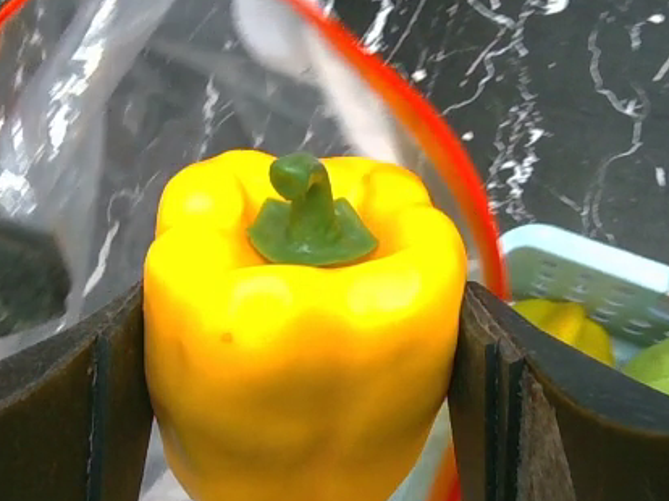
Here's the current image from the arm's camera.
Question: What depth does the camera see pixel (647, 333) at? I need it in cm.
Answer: 28

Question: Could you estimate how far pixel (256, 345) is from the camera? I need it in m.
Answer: 0.10

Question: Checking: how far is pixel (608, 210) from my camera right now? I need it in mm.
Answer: 326

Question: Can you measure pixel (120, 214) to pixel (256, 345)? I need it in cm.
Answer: 30

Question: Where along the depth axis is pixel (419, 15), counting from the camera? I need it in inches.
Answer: 15

